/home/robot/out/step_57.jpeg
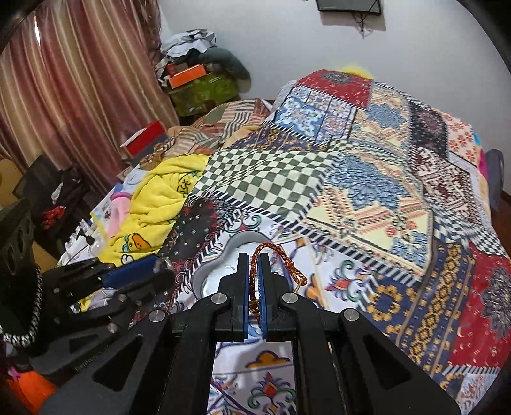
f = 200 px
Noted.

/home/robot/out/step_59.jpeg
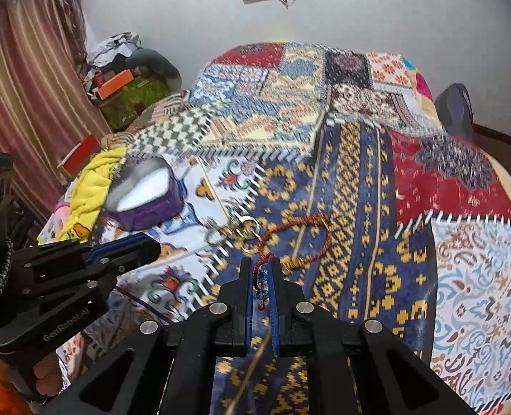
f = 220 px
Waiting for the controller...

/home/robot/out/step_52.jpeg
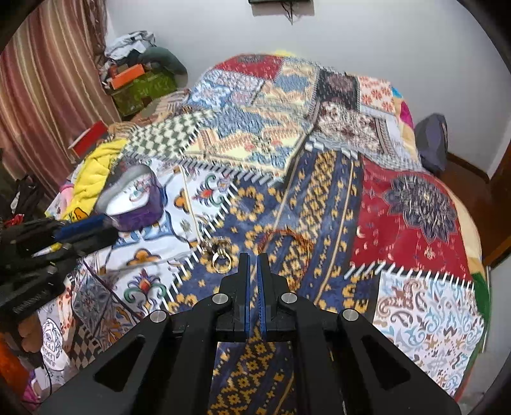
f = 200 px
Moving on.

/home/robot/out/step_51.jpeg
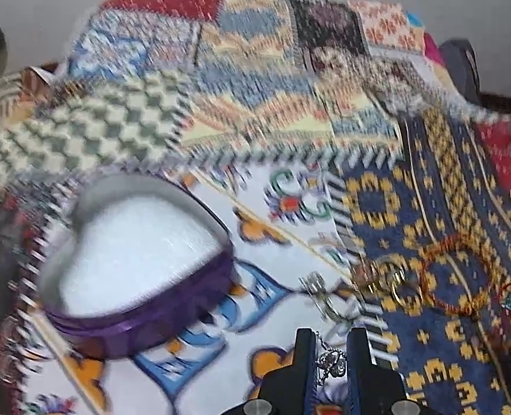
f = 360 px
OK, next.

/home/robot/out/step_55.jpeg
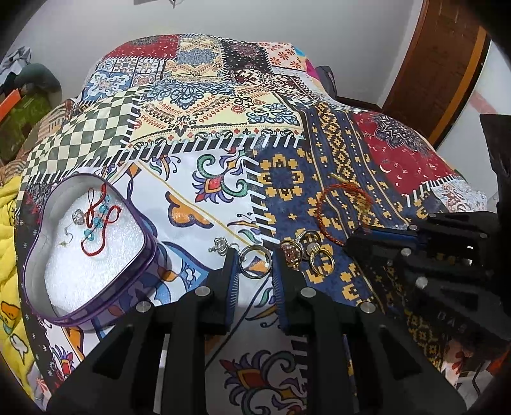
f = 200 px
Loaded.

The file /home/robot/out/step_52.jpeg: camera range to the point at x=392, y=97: 44.6 cm
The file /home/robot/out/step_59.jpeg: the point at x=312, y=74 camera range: 54.5 cm
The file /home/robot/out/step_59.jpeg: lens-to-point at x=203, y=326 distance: 6.7 cm
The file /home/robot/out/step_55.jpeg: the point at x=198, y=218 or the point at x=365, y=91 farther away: the point at x=365, y=91
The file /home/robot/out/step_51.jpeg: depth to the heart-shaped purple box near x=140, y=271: 16.6 cm
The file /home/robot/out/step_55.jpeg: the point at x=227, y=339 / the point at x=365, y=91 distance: 220.6 cm
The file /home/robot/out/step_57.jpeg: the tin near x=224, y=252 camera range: 21.3 cm
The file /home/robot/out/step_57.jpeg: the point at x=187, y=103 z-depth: 139.7 cm
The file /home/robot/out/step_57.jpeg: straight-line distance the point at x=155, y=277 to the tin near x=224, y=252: 9.2 cm
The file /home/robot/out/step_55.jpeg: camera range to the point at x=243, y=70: 44.6 cm
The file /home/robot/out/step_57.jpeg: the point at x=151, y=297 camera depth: 12.4 cm
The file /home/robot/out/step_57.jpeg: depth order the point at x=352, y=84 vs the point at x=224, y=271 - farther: the point at x=352, y=84
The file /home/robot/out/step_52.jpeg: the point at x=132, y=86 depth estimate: 111.2 cm
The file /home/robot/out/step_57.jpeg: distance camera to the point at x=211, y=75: 126.0 cm
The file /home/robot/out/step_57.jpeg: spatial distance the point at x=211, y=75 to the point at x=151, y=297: 161.0 cm
